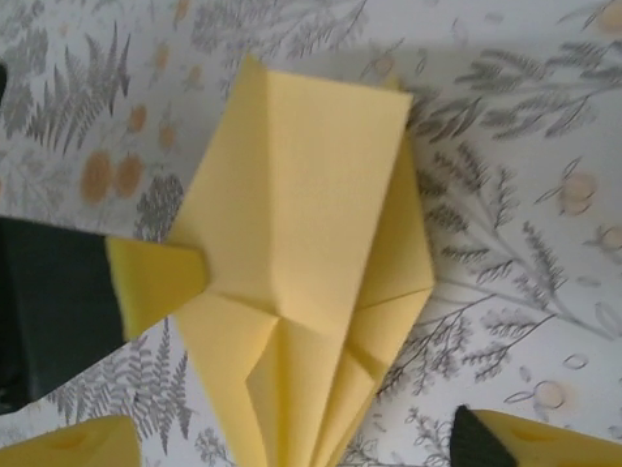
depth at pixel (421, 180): 20.8 cm
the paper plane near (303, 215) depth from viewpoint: 17.9 cm
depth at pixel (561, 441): 7.6 cm
